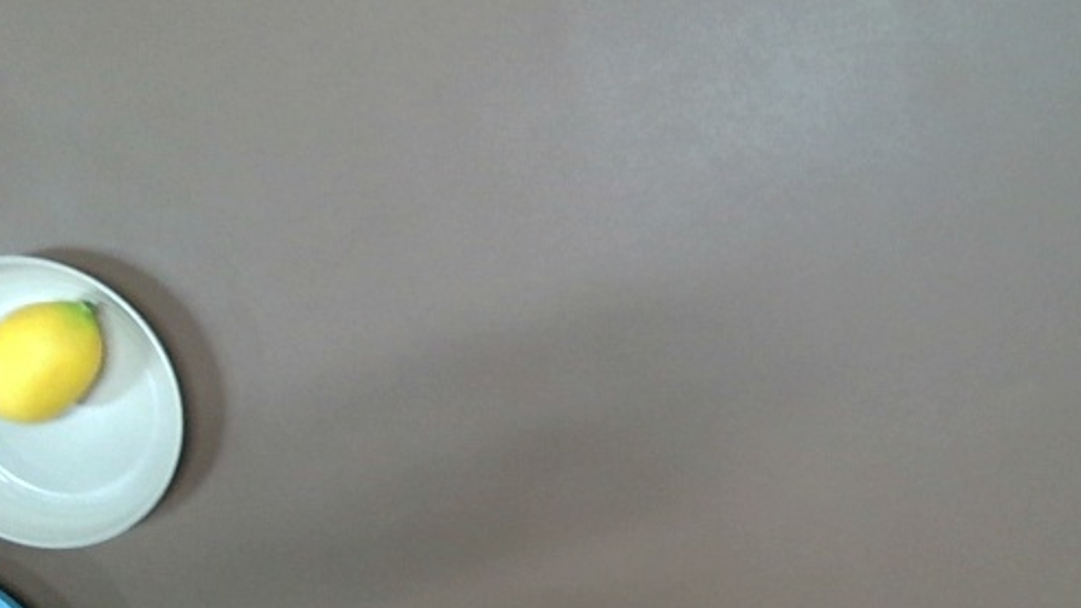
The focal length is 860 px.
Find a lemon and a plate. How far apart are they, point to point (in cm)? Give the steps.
Lemon: pixel (36, 364), depth: about 51.5 cm
Plate: pixel (73, 479), depth: about 57.8 cm
Difference in the image plane: about 7.9 cm
Depth difference = 57.8 - 51.5 = 6.3 cm
Total distance = sqrt(difference in the image plane^2 + depth difference^2) = sqrt(7.9^2 + 6.3^2) = 10.1 cm
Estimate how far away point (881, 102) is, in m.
0.52
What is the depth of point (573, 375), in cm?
56.1
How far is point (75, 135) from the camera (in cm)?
54.0
